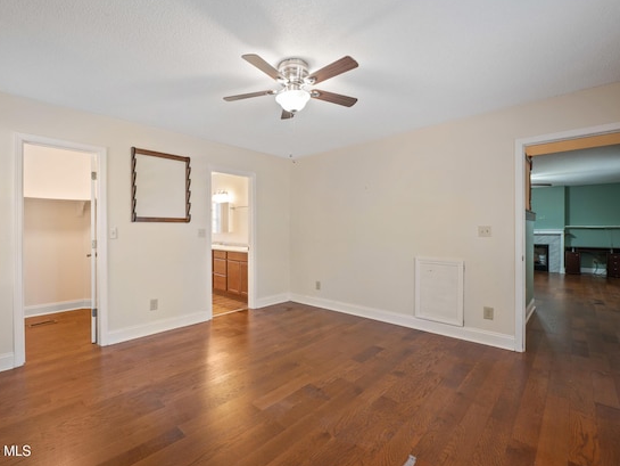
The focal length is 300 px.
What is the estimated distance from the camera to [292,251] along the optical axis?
518cm

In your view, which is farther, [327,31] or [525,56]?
[525,56]

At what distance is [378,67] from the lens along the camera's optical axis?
228 centimetres

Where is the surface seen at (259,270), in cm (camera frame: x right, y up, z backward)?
(-80, -59, -471)

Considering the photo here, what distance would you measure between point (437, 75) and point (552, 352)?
112 inches

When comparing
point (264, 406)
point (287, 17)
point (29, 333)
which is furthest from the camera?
point (29, 333)

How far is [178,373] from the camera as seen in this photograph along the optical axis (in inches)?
99.1

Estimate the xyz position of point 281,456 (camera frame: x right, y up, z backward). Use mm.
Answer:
(-160, -1197, -1634)

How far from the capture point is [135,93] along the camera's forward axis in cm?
260

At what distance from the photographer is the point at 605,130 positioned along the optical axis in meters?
2.71

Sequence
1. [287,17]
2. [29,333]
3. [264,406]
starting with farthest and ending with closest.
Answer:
[29,333]
[264,406]
[287,17]

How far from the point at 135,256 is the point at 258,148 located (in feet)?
7.42

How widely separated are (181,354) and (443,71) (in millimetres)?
3345

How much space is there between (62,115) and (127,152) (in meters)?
0.64

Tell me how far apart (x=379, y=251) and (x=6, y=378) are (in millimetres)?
3959

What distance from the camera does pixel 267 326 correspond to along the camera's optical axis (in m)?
3.78

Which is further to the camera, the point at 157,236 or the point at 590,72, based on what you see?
the point at 157,236

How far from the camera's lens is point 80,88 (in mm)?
2438

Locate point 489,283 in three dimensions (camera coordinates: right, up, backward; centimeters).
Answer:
(186, -52, -330)

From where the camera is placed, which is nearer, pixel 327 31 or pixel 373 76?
pixel 327 31

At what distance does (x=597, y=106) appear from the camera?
9.01 feet

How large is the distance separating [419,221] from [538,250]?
23.1 ft

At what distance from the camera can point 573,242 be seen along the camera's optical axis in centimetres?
877
